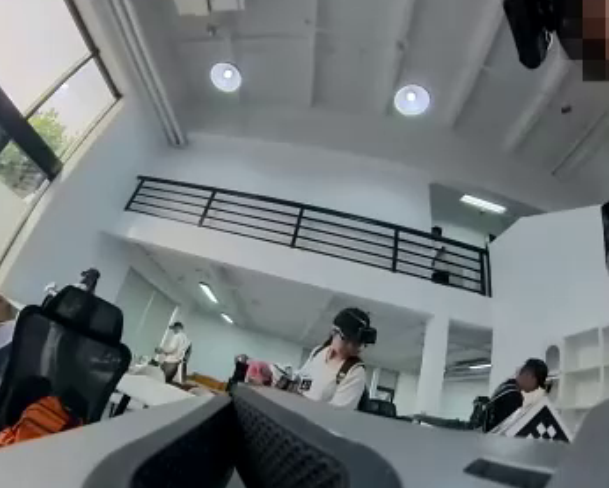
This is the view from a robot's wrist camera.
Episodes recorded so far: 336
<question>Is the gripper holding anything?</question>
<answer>No, nothing can be seen held between the gripper's jaws.</answer>
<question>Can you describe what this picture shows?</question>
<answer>It is a tilted, low view of a bright, high-ceilinged workspace with a railed upper level, an office chair on the left, and several people, one of them wearing a cap and a device on their head.</answer>
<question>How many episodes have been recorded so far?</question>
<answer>336 episodes</answer>
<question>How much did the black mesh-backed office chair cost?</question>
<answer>The photo doesn't show what the chair cost, so I can't tell.</answer>
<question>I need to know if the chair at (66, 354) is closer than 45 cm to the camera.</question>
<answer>no</answer>
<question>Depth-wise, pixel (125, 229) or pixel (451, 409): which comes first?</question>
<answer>pixel (125, 229)</answer>
